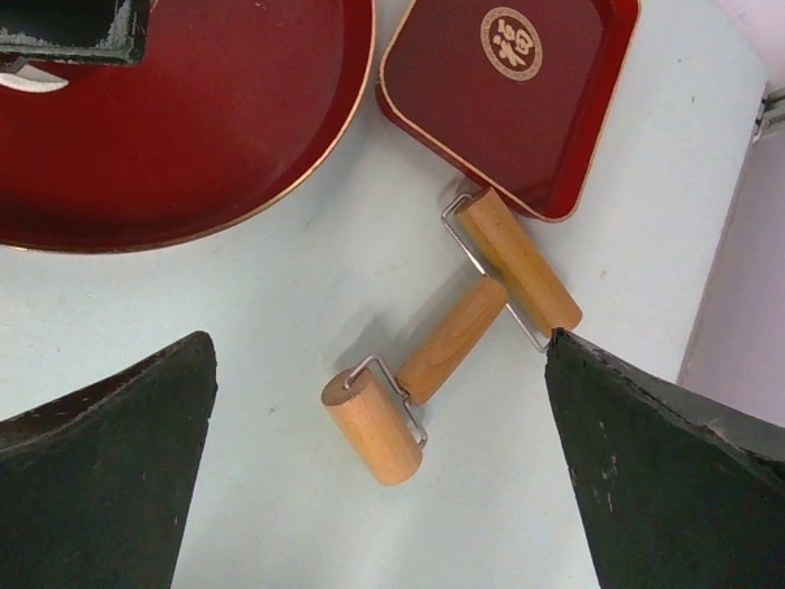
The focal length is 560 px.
Q1. Suppose the photo is turned upside down. Does the gold emblem end up nearer the bottom than the wooden roller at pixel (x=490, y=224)?
A1. Yes

Q2. Would cropping away the right half of this picture keep the part of the round red plate at pixel (x=126, y=162) in view?
A2. Yes

